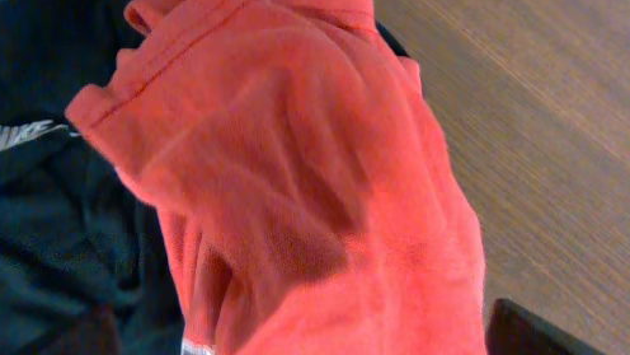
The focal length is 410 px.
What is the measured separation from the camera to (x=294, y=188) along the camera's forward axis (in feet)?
0.42

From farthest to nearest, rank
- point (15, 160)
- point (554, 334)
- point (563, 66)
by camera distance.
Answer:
point (563, 66)
point (15, 160)
point (554, 334)

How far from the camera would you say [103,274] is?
0.553ft

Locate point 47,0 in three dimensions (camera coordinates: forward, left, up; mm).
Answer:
(200, 132, 87)

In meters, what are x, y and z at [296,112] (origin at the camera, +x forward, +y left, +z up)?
(0.135, 0.006, 0.021)

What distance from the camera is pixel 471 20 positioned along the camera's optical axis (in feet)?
0.95

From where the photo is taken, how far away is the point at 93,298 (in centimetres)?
16.7

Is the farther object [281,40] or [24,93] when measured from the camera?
[24,93]

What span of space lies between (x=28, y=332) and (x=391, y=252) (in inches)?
5.76

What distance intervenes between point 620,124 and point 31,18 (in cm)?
37.2

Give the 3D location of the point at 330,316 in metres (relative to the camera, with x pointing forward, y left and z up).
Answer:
(0.120, -0.005, -0.040)

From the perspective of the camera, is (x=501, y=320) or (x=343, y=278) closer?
(x=501, y=320)

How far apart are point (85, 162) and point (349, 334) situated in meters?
0.14

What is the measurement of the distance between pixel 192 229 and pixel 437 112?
197 millimetres

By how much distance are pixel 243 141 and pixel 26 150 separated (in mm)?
115

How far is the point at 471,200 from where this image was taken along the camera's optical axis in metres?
0.27

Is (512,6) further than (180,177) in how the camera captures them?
Yes

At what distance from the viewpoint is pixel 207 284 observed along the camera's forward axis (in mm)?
119

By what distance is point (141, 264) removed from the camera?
0.17 m

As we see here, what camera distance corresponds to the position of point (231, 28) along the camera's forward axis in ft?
0.48

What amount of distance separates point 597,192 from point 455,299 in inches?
8.08

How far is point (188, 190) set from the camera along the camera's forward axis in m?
0.12

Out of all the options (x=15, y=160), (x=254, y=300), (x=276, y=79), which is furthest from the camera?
(x=15, y=160)
